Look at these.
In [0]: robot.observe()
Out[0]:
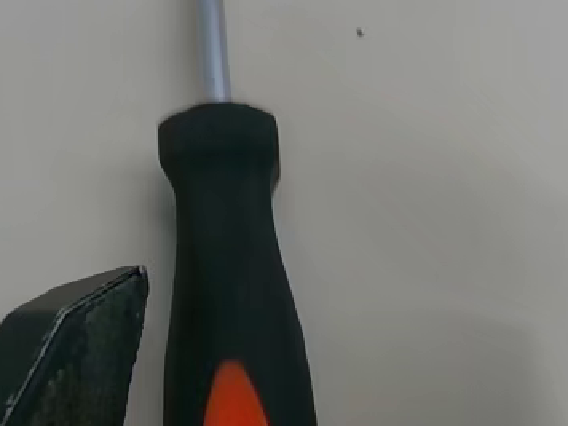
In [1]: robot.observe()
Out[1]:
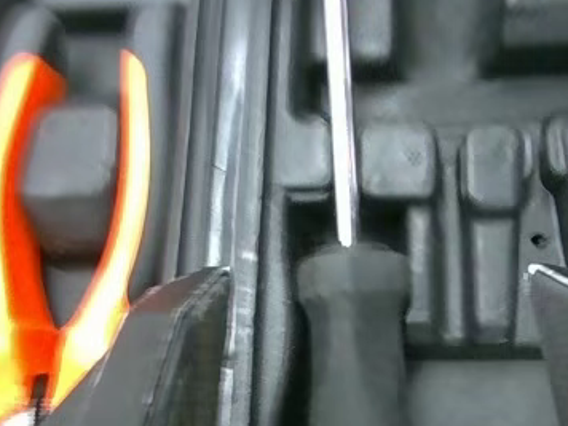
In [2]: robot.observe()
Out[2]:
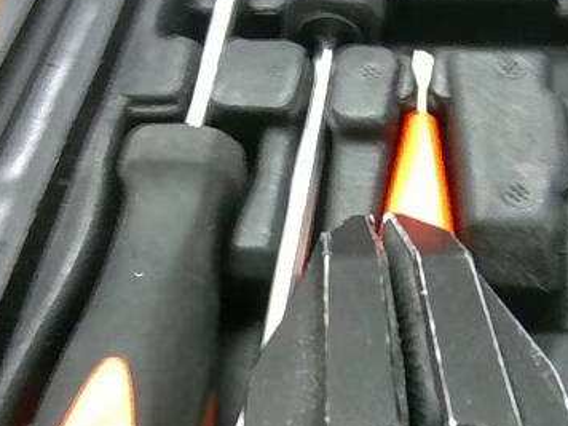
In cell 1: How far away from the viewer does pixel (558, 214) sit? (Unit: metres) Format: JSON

{"estimate_m": 0.130}

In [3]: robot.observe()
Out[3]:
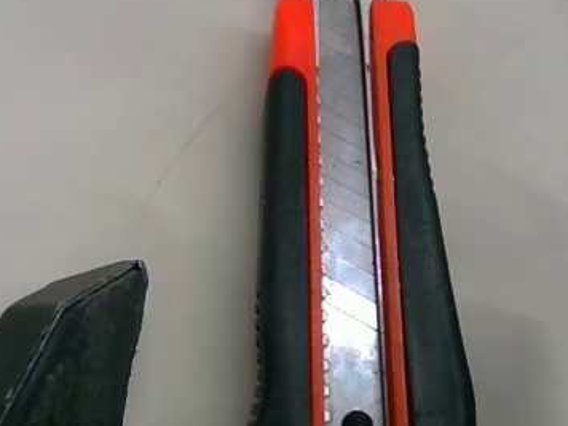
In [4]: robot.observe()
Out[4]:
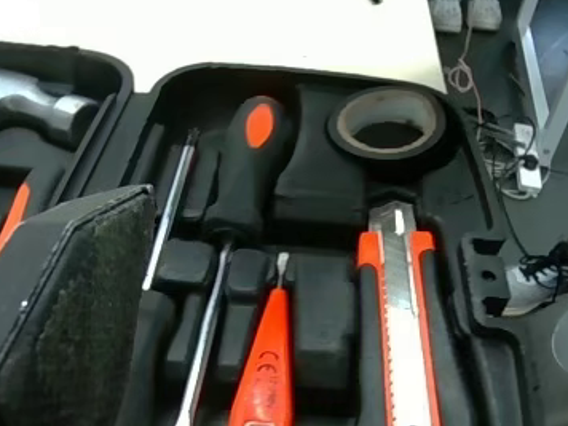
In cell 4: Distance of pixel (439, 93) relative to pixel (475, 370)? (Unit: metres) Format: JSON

{"estimate_m": 0.136}

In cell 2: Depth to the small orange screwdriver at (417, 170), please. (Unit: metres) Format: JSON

{"estimate_m": 0.111}

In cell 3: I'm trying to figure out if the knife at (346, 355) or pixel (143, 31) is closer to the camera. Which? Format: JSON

{"estimate": "knife at (346, 355)"}

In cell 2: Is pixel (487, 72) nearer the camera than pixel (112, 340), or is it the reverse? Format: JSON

{"estimate": "pixel (112, 340)"}

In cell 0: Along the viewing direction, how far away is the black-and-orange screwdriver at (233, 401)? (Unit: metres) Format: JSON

{"estimate_m": 0.097}

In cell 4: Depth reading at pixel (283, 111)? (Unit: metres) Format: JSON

{"estimate_m": 0.279}

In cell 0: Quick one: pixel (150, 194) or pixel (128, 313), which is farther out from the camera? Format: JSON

{"estimate": "pixel (150, 194)"}

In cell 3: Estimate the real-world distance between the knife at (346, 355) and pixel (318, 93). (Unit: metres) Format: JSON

{"estimate_m": 0.047}

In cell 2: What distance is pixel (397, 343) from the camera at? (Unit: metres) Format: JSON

{"estimate_m": 0.064}

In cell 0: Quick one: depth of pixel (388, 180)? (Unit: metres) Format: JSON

{"estimate_m": 0.128}

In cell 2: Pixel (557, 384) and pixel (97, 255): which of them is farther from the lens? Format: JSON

{"estimate": "pixel (97, 255)"}

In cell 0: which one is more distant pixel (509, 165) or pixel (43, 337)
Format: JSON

{"estimate": "pixel (509, 165)"}

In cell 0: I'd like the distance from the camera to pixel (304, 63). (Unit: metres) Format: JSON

{"estimate_m": 0.137}

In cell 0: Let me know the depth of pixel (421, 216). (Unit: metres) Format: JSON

{"estimate_m": 0.125}

